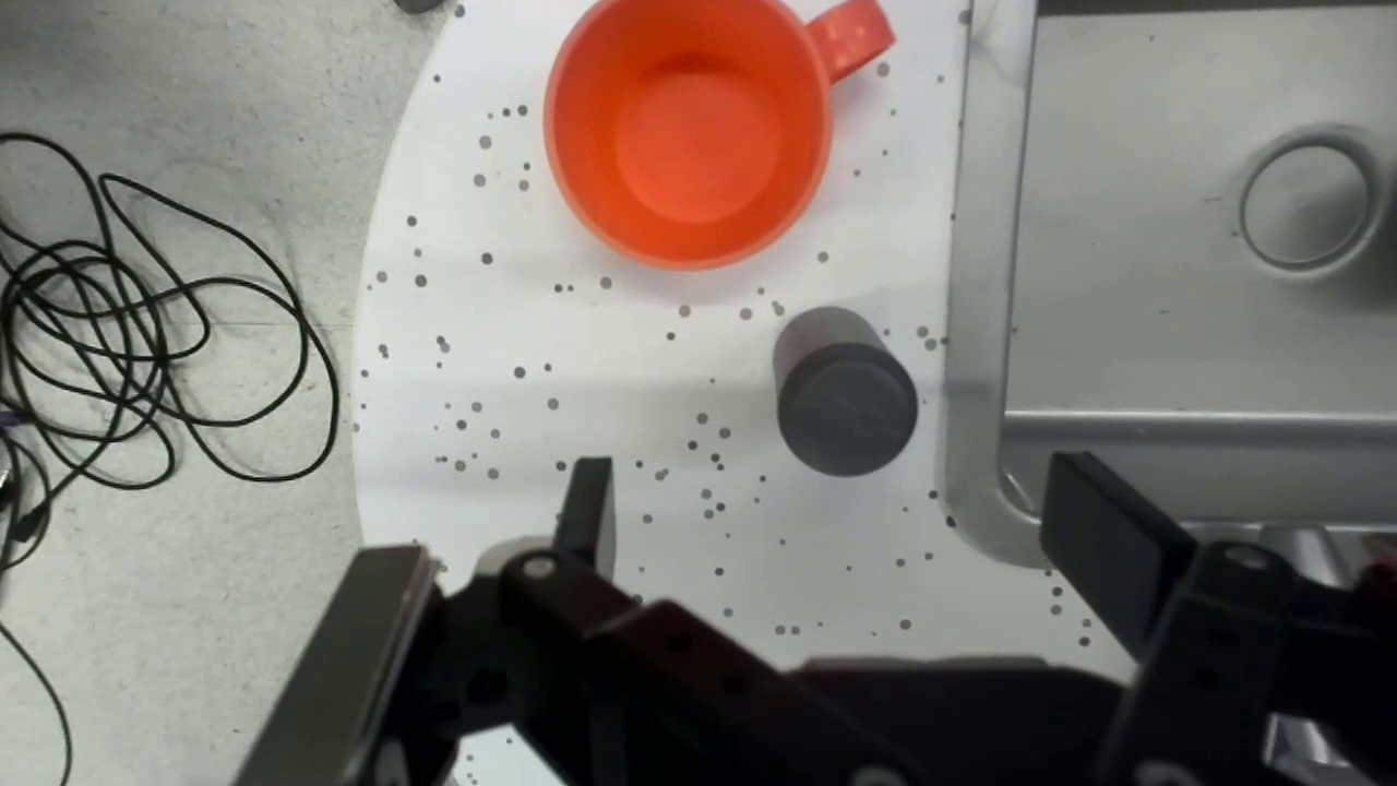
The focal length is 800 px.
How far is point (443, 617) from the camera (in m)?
0.107
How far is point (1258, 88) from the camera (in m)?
0.246
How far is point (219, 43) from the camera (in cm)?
76.7
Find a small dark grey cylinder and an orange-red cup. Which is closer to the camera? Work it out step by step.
Small dark grey cylinder: pixel (846, 391), depth: about 15.4 cm
Orange-red cup: pixel (685, 107), depth: about 19.6 cm
Compare the depths: 15.4 < 19.6
Answer: small dark grey cylinder
